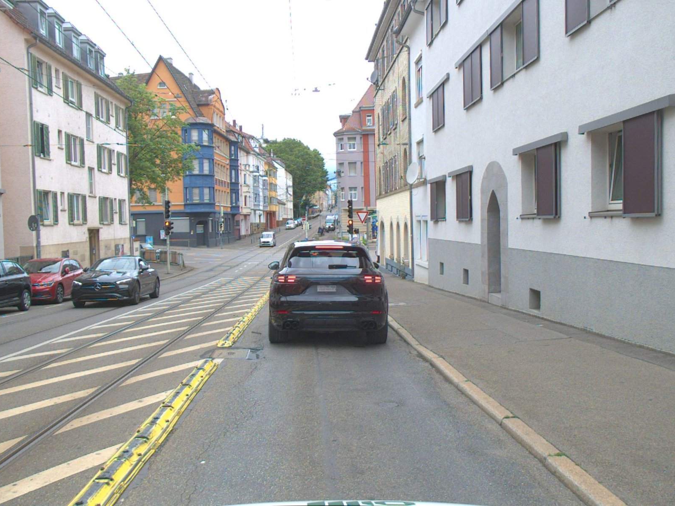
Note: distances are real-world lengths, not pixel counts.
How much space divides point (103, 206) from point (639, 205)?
35584mm

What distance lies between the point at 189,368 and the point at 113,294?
37.3 feet

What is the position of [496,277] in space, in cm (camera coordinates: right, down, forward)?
(389, 57, 1670)

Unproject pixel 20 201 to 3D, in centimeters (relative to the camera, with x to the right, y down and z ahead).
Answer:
(-1389, -215, 2958)

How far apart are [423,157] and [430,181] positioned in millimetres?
3013

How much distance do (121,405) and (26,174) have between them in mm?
25836

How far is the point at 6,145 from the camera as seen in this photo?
96.5 feet

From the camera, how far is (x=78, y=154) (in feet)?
118

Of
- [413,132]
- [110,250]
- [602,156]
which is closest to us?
[602,156]

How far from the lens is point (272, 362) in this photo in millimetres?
9692

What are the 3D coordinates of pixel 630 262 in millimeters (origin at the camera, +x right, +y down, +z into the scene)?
(4057, 121, 9519)

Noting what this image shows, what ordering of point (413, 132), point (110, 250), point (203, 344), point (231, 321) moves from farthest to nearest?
point (110, 250) → point (413, 132) → point (231, 321) → point (203, 344)

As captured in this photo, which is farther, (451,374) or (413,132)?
(413,132)

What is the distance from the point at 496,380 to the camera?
781cm

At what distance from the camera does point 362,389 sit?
7.73 meters

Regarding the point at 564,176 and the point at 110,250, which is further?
the point at 110,250

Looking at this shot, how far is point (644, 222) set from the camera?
9.10 m

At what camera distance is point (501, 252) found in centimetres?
1669

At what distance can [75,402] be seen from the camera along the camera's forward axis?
7.17 metres

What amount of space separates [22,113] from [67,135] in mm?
4826

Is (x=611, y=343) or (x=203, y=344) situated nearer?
(x=611, y=343)

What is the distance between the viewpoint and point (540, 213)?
1284 cm

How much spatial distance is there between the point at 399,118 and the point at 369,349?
22915 millimetres
